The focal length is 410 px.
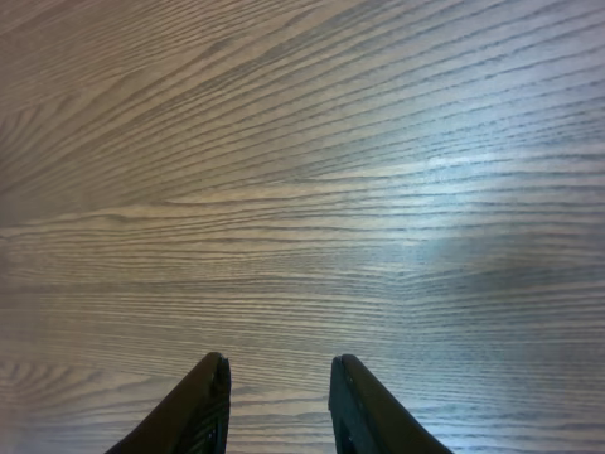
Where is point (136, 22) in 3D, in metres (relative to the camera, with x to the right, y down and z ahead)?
(-0.148, -0.183, 0.354)

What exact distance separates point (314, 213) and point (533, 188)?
14.0 centimetres

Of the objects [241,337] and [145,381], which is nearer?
[241,337]

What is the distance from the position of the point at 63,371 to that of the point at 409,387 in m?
0.371

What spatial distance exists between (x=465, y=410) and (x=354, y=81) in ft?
0.763

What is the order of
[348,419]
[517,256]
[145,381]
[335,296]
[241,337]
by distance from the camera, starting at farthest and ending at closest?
1. [145,381]
2. [241,337]
3. [335,296]
4. [517,256]
5. [348,419]

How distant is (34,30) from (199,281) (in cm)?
32.3

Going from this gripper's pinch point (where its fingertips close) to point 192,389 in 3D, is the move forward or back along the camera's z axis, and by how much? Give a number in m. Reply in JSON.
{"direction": "back", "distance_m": 0.022}

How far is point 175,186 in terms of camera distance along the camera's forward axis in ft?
1.155

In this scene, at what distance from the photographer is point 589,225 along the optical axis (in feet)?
0.787

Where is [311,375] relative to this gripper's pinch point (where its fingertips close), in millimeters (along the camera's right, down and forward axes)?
(13, 80, 221)

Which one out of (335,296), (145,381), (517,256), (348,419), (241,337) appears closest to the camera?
(348,419)

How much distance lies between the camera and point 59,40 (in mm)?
394

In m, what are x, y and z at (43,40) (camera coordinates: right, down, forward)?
(-0.269, -0.193, 0.404)

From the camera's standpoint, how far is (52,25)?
15.66 inches

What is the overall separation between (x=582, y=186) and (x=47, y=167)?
467 millimetres

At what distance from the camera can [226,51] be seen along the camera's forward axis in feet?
1.054

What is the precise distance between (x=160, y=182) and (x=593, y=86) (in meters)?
0.315

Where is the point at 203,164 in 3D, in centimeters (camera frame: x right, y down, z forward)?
(-8.3, -5.2, 33.9)

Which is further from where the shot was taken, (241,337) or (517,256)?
(241,337)

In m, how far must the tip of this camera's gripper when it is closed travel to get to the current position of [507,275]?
0.210

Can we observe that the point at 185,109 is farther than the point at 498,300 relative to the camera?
Yes

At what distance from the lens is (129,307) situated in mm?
386

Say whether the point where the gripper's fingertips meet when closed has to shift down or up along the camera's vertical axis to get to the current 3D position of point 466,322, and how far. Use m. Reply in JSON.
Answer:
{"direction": "down", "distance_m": 0.027}

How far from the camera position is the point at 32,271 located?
44.1cm

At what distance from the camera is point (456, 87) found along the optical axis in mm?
260

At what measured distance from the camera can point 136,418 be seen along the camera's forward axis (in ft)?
1.295
